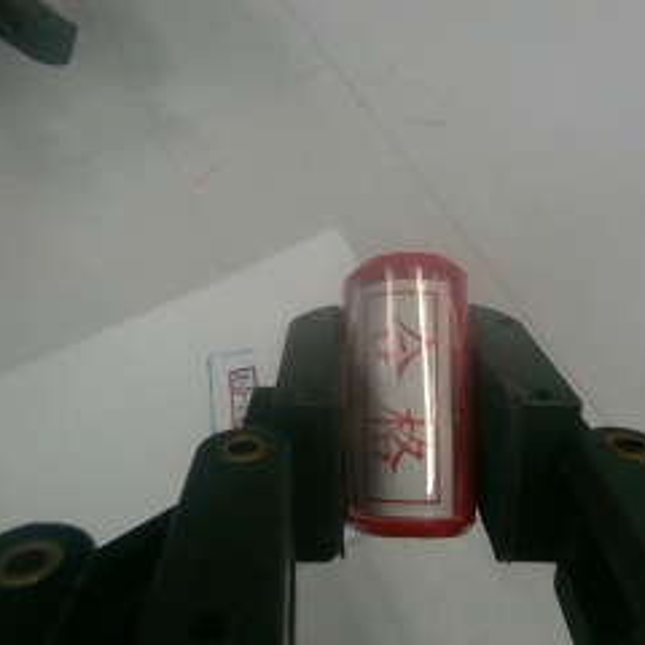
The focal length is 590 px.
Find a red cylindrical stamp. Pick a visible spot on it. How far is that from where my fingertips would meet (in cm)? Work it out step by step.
Where the fingertips would meet: at (394, 356), depth ≈ 11.2 cm
Red cylindrical stamp: at (409, 501), depth ≈ 8.4 cm
Forward = object depth - fingertip depth = 8.4 - 11.2 = -2.8 cm
Right of the fingertips ≈ 0.0 cm
Down from the fingertips ≈ 1.9 cm
Total distance = √(forward² + right² + down²) = √((-2.8)² + 0.0² + 1.9²) = 3.4 cm
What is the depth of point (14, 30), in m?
0.219
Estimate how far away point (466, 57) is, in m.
0.289
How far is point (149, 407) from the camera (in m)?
0.203
